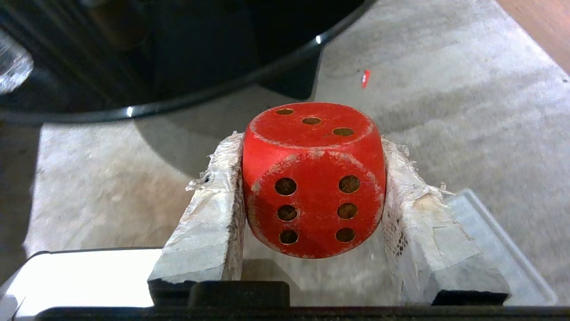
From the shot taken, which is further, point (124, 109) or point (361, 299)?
point (361, 299)

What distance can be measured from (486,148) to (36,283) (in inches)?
38.51

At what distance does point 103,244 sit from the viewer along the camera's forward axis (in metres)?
0.73

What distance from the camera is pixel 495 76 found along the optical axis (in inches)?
32.37

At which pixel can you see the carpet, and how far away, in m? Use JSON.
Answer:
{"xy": [445, 88], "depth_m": 0.819}

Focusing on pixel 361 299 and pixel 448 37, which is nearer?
pixel 361 299

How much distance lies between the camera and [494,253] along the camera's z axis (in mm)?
626

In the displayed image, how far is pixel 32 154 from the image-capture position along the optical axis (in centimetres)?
86.7

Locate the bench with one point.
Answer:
(223, 101)

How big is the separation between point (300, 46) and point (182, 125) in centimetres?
60.1

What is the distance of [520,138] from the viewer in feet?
2.41

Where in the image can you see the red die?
(314, 192)

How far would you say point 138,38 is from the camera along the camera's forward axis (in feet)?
1.27

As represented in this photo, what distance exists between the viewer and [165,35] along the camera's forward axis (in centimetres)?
38.3

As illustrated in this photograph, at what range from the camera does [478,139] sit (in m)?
0.74

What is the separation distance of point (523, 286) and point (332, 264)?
403mm

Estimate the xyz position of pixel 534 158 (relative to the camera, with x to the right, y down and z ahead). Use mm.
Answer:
(634, -12, 708)

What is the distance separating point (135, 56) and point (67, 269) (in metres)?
0.34

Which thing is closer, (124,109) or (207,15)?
(124,109)

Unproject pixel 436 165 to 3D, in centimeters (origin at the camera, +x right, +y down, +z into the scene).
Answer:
(39.1, 0.5, 72.5)
